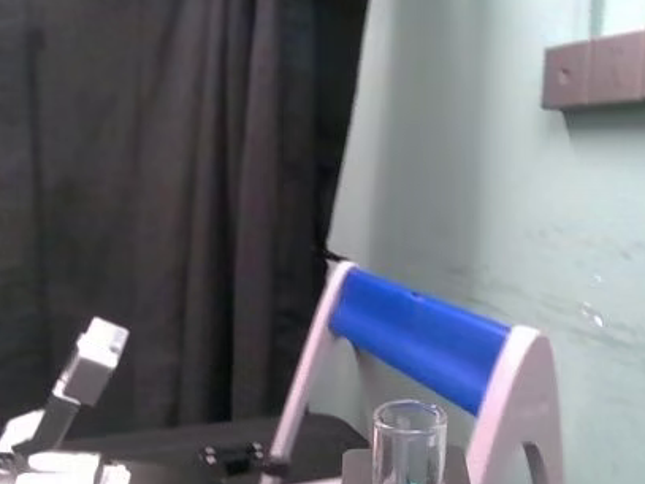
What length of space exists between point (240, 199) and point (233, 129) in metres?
0.14

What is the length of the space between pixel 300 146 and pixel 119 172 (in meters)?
0.42

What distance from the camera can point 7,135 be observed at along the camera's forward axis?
1217mm

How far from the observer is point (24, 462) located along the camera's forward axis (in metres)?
0.46

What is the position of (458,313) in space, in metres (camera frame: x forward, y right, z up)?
(0.499, 0.111, -0.058)

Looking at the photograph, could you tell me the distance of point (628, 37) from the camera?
745 millimetres

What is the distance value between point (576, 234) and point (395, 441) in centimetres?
80.5

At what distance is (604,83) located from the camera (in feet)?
2.56

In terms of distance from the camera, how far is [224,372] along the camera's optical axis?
1165 mm

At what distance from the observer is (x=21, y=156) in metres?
1.23

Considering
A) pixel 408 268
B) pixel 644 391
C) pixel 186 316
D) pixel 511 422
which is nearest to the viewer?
pixel 511 422

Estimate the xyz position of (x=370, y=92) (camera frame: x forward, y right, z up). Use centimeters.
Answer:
(143.6, 11.1, 34.3)

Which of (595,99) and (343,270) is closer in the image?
(343,270)

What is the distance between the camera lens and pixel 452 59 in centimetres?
115.1

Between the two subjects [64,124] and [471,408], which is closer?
[471,408]

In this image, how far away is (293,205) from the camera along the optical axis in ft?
3.45

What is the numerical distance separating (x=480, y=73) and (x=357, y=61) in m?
0.33

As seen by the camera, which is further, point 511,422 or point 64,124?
point 64,124

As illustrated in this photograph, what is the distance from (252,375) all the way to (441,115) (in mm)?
591

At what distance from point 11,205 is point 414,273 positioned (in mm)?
792

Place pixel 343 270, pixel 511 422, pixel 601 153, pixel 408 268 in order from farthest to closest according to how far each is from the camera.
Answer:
pixel 408 268 > pixel 601 153 > pixel 343 270 > pixel 511 422

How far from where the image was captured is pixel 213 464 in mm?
512

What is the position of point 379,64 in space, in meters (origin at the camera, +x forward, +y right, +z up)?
(1.399, 0.130, 0.399)
